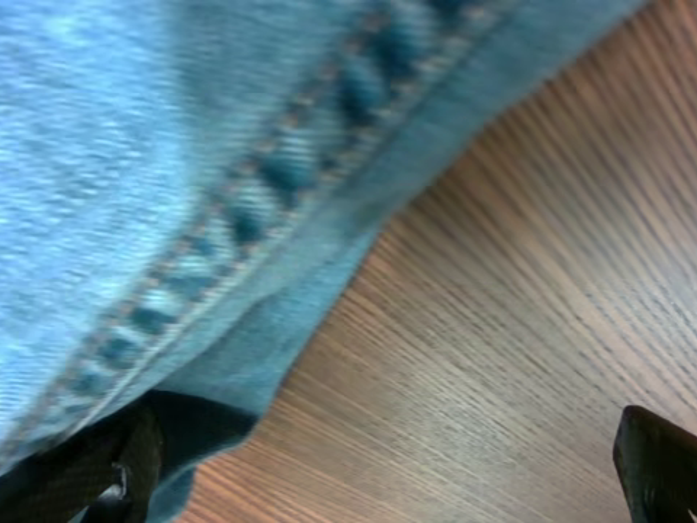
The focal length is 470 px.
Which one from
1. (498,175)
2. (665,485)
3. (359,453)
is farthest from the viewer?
(359,453)

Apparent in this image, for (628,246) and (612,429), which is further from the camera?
(612,429)

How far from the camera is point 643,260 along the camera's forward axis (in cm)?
10.7

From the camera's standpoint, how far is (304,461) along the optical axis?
0.164 meters

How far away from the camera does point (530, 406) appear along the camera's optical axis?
0.140 metres

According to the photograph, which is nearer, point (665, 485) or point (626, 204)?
point (665, 485)

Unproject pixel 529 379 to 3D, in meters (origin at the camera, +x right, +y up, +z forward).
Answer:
(0.053, -0.035, 0.133)

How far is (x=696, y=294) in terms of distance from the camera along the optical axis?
111 mm

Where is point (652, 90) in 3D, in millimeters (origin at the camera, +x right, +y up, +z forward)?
(59, 33, 86)

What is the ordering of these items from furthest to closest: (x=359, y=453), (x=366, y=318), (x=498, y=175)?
(x=359, y=453) → (x=366, y=318) → (x=498, y=175)

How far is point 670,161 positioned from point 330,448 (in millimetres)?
129

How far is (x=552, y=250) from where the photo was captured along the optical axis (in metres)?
0.108

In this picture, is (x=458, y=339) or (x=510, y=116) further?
(x=458, y=339)

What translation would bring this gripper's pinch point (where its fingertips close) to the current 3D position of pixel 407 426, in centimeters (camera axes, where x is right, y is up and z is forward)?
(1.1, -1.9, 5.5)

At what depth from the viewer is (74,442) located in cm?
7.9

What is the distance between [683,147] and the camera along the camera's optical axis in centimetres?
9.1

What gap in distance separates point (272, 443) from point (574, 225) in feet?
0.386

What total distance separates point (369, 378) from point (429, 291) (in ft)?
0.118

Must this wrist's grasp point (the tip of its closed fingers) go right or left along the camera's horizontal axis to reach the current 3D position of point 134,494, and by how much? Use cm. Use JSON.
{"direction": "left", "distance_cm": 4.7}

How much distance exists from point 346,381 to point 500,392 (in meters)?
0.046

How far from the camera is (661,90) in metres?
0.086

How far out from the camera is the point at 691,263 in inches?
4.19

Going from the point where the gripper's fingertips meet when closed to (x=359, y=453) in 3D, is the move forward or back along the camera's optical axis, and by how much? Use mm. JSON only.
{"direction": "forward", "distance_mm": 65}

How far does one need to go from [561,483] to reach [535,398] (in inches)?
1.94

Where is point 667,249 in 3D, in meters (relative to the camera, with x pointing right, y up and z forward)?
(0.076, 0.003, 0.105)

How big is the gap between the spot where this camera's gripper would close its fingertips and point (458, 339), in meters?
0.041
